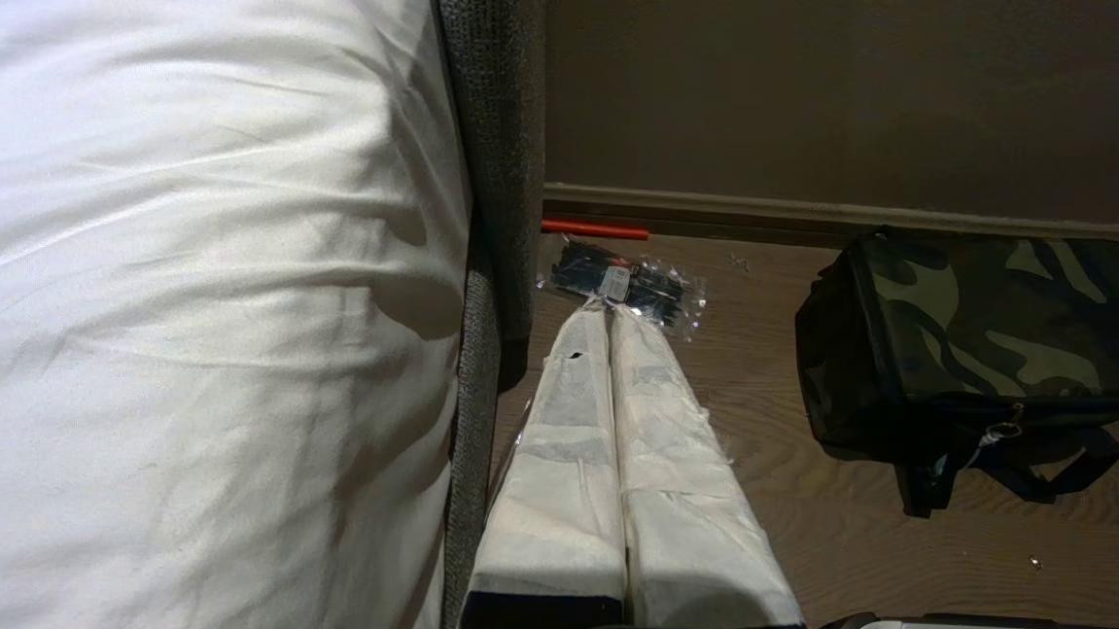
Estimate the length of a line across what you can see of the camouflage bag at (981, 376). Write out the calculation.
Physical span ~ 28.2 cm
Edge pixels: (981, 236), (981, 468)
Span in the image = 468 - 236 = 232 px
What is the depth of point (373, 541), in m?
0.272
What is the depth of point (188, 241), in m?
0.212
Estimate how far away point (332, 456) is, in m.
0.225
